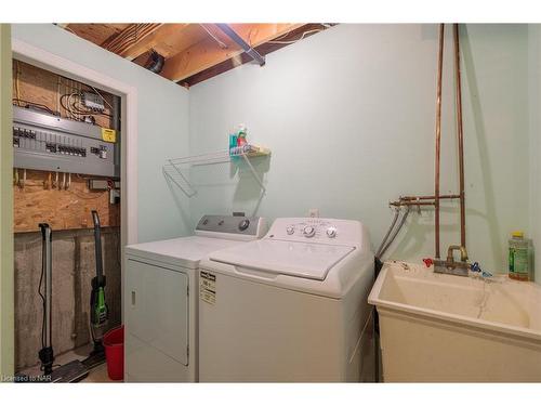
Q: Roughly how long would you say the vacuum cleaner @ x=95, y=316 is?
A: 3.5ft
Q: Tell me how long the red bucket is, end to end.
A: 1.0ft
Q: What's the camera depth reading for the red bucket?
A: 5.0ft
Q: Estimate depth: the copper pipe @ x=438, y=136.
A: 4.0ft
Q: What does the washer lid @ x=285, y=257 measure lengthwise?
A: 1.9ft
